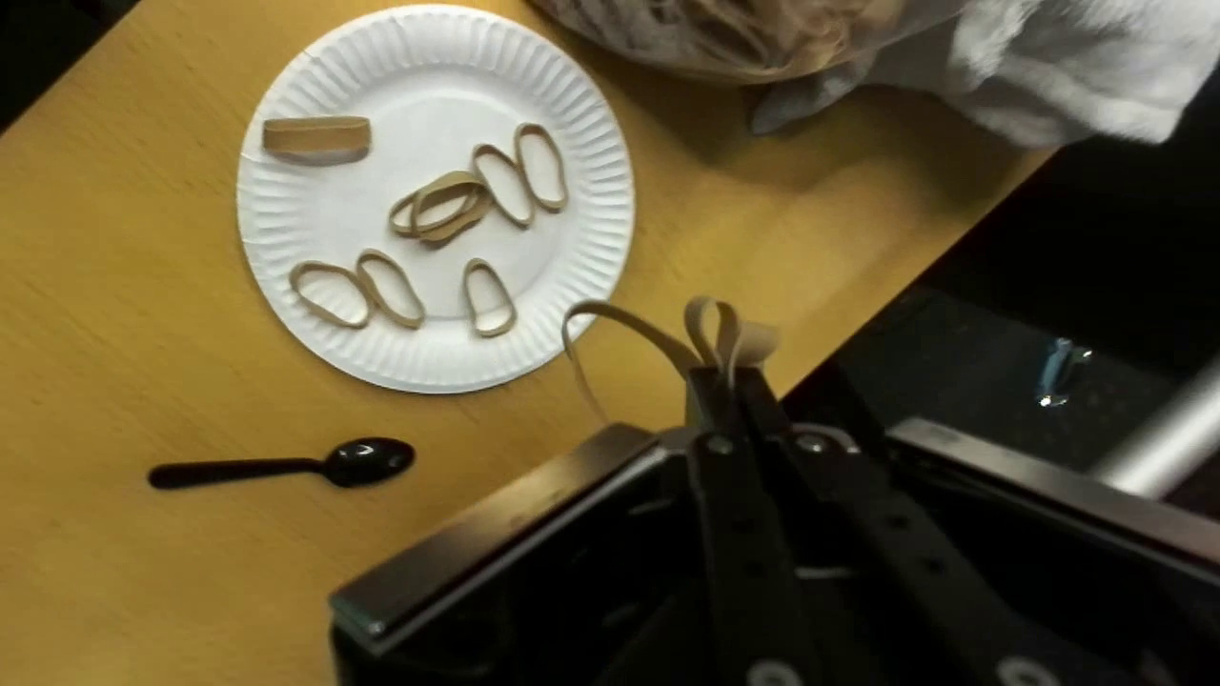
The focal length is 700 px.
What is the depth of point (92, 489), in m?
0.424
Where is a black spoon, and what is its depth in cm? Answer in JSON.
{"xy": [367, 461], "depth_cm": 45.3}
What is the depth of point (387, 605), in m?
0.088
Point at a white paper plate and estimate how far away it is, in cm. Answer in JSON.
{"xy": [429, 372], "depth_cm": 44.4}
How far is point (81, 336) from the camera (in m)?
0.392
